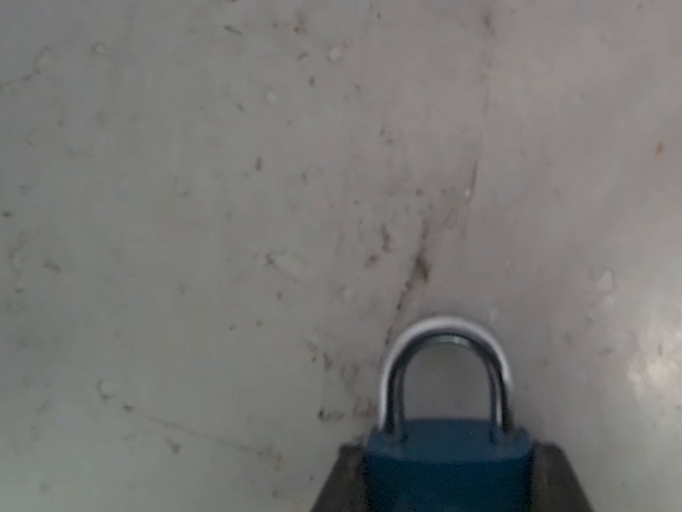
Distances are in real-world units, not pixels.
what is distance between the spot at pixel (125,242) and the spot at pixel (137,13)
3.4 centimetres

Roughly how far is the spot at pixel (584,72) from the spot at pixel (212,66) in the actual scene?
(A) 9.1 centimetres
(B) 5.7 centimetres
(B) 5.7 centimetres

Measure the spot at pixel (71,281) to the spot at pixel (158,32), straight line.
(A) 4.0 centimetres
(B) 11.4 centimetres
(C) 6.8 centimetres
(D) 2.4 centimetres
(A) 4.0 centimetres

